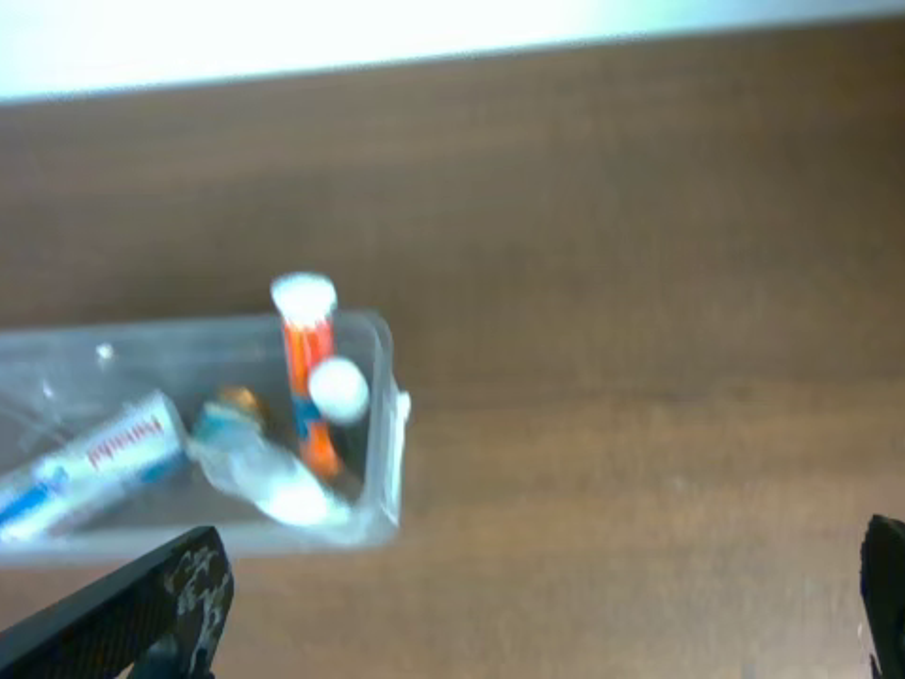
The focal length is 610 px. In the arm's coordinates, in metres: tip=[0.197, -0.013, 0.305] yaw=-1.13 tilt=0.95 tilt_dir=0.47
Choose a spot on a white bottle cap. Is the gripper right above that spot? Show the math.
White bottle cap: at (302, 291)
Going straight down, the gripper lands at: (541, 653)
Offset right in the picture ≈ -0.133 m
Offset up in the picture ≈ 0.178 m
Picture right, in the arm's axes = (cos(yaw), sin(yaw)) = (cos(-1.13), sin(-1.13)) = (0.427, -0.904)
Picture up, in the arm's axes = (-sin(yaw), cos(yaw)) = (0.904, 0.427)
Move = offset right × picture right + offset up × picture up = -0.133 × (0.427, -0.904) + 0.178 × (0.904, 0.427) = (0.104, 0.196) m
New position = tip + move = (0.197, -0.013) + (0.104, 0.196) = (0.301, 0.183) m
Length of the move = √(0.104² + 0.196²) = 0.222 m
Lined up (within 0.02 m)? 0.222 ≥ 0.02, so no
